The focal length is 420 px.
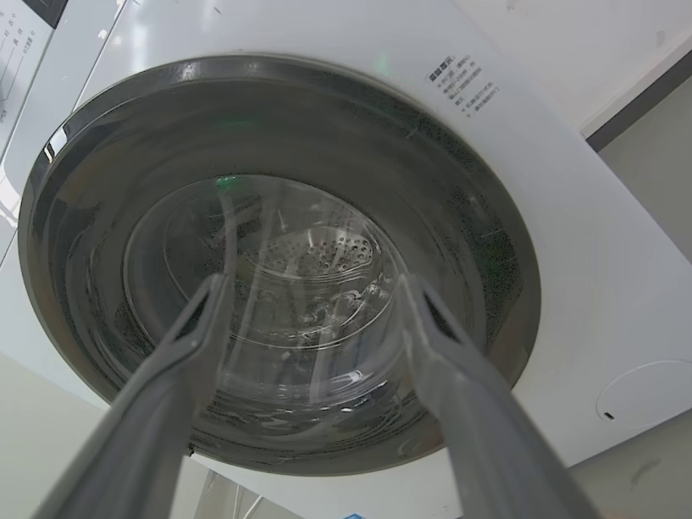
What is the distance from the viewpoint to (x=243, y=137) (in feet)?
1.02

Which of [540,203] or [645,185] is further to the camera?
[645,185]

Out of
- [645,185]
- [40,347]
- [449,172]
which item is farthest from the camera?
[645,185]

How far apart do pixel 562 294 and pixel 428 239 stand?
153 mm

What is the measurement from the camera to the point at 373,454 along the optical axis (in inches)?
19.78

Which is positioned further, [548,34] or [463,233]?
[548,34]

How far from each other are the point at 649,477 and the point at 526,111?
47.3cm

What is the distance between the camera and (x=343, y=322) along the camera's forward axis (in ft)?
1.63

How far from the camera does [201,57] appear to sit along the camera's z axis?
29.2 cm

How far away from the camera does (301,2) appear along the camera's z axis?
11.30 inches

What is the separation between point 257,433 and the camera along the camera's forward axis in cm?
51.1

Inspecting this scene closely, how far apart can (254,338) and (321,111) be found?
31.9 centimetres

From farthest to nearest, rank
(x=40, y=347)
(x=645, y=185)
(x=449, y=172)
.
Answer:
(x=645, y=185)
(x=40, y=347)
(x=449, y=172)

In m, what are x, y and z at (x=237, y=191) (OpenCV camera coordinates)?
(-0.104, -0.064, 0.390)

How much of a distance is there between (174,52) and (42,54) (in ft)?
0.46

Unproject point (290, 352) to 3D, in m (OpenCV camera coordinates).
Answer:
(-0.071, 0.118, 0.524)

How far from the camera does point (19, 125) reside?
0.37 meters

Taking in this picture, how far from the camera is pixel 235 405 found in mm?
510

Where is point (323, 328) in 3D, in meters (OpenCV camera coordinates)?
(-0.028, 0.083, 0.504)

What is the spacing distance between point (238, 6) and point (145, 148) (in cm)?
12.9

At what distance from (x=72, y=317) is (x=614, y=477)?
67.1 centimetres

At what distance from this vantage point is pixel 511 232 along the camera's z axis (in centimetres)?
33.5

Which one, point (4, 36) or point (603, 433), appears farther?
point (603, 433)
